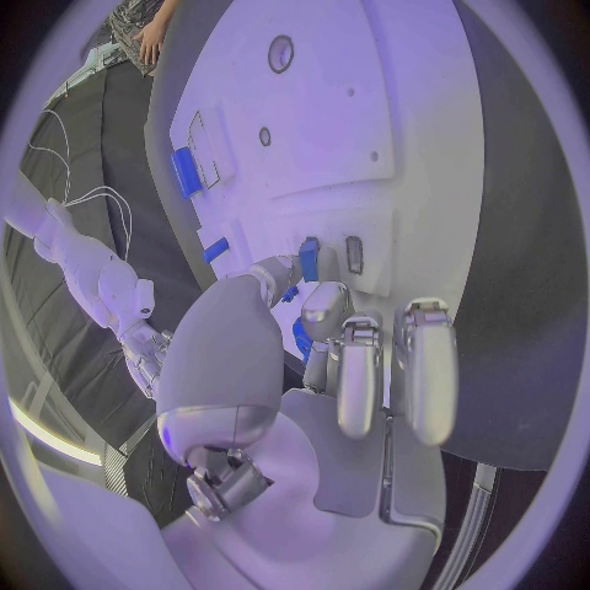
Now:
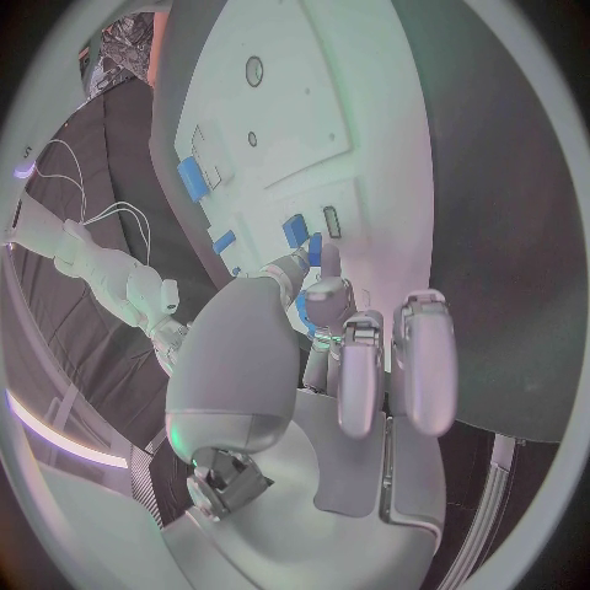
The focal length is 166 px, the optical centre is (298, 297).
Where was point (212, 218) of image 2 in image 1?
[203, 219]
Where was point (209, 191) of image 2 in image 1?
[203, 189]
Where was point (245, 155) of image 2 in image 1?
[252, 155]
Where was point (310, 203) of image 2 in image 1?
[330, 227]
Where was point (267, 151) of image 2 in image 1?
[283, 155]
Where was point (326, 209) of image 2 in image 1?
[349, 239]
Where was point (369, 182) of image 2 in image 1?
[406, 220]
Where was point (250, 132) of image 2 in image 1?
[263, 127]
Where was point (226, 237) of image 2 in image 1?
[219, 245]
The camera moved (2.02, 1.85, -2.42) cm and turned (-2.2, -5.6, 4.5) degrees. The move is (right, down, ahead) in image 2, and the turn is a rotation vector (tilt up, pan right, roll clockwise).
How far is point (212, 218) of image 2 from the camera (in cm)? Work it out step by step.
Same point in image 1: (203, 219)
Lens distortion: too large to triangulate
Depth ≈ 29.8 cm
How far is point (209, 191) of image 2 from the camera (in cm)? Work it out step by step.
Same point in image 1: (203, 189)
Lens distortion: too large to triangulate
Depth ≈ 24.4 cm
